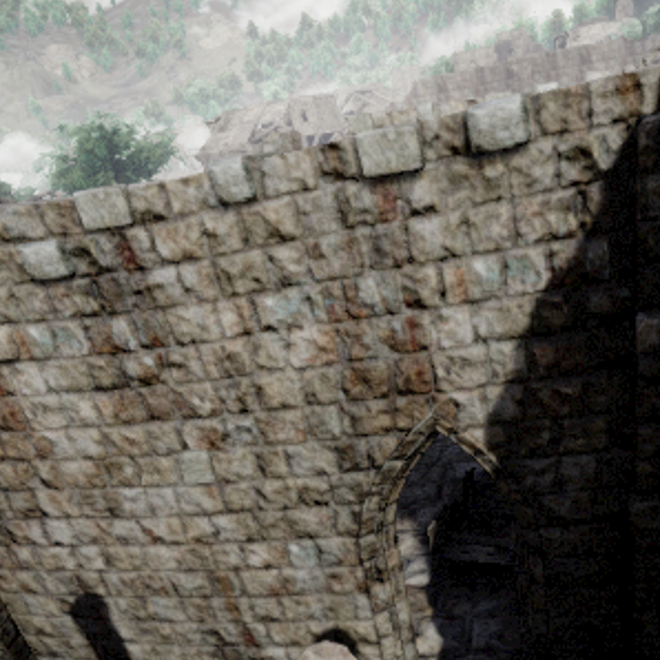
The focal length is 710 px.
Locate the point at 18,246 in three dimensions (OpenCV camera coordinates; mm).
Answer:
(-3092, -735, 8114)

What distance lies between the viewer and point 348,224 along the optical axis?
22.8ft

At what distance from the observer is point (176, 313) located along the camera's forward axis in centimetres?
790

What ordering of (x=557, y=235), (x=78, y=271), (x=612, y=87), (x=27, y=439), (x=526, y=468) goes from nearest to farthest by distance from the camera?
(x=612, y=87), (x=557, y=235), (x=526, y=468), (x=78, y=271), (x=27, y=439)

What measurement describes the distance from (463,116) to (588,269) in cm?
167

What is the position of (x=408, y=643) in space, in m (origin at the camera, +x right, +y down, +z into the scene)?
(1.00, 4.04, 8.53)

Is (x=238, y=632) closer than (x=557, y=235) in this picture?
No

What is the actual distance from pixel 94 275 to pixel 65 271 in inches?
10.7

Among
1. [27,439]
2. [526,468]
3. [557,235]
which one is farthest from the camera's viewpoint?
[27,439]

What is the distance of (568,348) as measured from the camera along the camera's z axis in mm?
6529

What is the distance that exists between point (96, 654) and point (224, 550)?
3240mm

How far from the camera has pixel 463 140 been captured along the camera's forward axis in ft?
21.1

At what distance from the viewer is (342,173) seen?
6867 mm

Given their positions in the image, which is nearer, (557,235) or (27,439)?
(557,235)

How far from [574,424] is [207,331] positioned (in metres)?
3.92

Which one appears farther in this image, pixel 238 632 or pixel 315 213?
pixel 238 632

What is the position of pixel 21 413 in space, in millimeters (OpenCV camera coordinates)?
(-3572, 1067, 8948)

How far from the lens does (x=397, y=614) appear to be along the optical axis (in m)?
8.36

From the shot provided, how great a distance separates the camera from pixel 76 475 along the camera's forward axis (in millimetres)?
9017

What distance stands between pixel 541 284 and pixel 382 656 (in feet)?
16.9

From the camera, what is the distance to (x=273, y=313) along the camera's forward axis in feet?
24.6

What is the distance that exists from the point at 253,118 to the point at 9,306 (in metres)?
65.3

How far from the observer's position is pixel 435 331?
695cm
